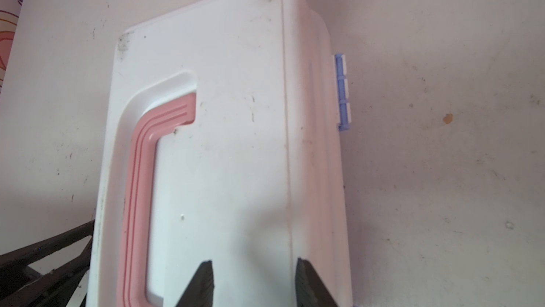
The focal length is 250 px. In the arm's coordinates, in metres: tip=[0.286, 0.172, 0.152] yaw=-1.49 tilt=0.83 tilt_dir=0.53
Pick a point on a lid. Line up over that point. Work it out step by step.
Lid: pixel (236, 106)
Where the gripper would land: (259, 268)
Gap right in the picture ≈ -0.010 m
Gap up in the picture ≈ 0.069 m
Picture right, in the arm's axes = (cos(yaw), sin(yaw)) = (cos(-1.49), sin(-1.49)) = (0.081, -0.997)
Picture up, in the arm's axes = (-sin(yaw), cos(yaw)) = (0.997, 0.081)
Move = gap right · picture right + gap up · picture up = -0.010 · (0.081, -0.997) + 0.069 · (0.997, 0.081) = (0.068, 0.016) m
New position = tip + move = (0.286, 0.172) + (0.068, 0.016) = (0.354, 0.188) m
Distance to move = √(0.068² + 0.016²) = 0.070 m
Lined up before moving (within 0.02 m)? 0.070 ≥ 0.02, so no
